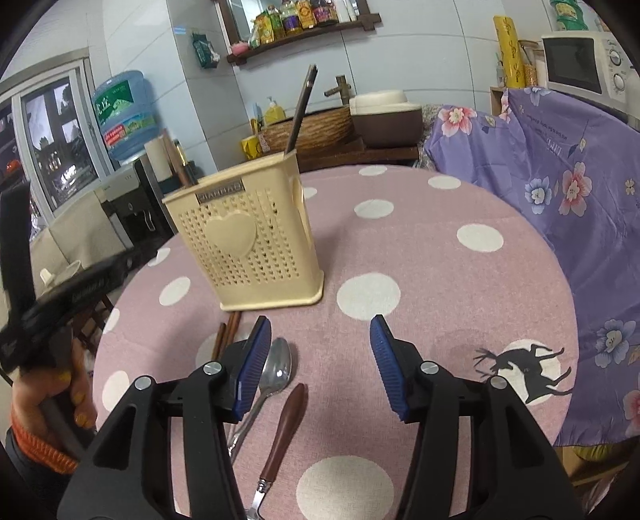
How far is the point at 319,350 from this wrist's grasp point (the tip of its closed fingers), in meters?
0.110

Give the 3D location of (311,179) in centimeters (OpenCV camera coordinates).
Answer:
(-2.3, -20.6, 61.7)

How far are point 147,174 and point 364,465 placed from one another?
1.040 meters

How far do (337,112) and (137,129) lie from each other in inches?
31.37

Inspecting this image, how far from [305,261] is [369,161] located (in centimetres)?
61.6

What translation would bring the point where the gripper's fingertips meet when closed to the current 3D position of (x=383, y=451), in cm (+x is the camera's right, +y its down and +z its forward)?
(4.5, 10.7, 0.8)

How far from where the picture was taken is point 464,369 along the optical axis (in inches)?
6.71

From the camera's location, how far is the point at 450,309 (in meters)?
0.223

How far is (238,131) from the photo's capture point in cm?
106.6

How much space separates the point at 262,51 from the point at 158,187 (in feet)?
2.709

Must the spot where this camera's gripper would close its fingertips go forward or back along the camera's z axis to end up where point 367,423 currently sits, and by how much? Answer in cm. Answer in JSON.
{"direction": "forward", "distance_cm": 3.0}

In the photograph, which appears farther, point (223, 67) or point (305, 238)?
point (223, 67)

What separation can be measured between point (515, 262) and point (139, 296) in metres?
0.625

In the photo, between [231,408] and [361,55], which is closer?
[231,408]

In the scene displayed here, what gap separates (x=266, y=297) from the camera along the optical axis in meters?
0.274

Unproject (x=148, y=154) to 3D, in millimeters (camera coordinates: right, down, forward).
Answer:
(-646, -391, 696)

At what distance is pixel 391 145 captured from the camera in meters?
0.699

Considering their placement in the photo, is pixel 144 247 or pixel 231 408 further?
pixel 144 247

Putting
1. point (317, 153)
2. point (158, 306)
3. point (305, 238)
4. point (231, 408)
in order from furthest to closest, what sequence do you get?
1. point (317, 153)
2. point (158, 306)
3. point (305, 238)
4. point (231, 408)

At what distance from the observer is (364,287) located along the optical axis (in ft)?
0.920

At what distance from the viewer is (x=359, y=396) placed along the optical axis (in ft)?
0.593

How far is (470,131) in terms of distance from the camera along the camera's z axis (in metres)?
0.572

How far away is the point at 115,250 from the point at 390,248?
119.5 cm

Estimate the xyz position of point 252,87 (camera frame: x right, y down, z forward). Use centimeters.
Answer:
(-35.7, -89.5, 103.0)

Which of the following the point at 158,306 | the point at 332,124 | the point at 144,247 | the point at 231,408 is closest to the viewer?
the point at 231,408

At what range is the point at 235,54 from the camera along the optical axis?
33.17 inches

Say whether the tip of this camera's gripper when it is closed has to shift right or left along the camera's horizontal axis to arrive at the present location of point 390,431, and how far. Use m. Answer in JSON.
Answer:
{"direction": "right", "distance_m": 0.052}
